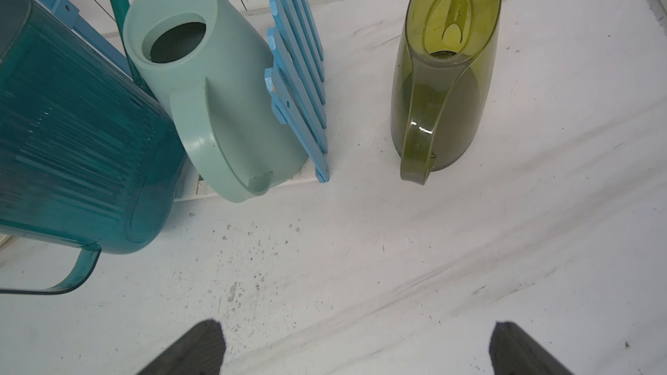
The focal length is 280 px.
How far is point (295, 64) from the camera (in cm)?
28.1
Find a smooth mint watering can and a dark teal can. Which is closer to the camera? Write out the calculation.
Smooth mint watering can: at (202, 56), depth: about 20.9 cm
Dark teal can: at (76, 155), depth: about 23.1 cm
Comparison: 20.9 < 23.1
Closer: smooth mint watering can
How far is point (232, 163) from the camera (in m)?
0.23
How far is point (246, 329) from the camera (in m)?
0.30
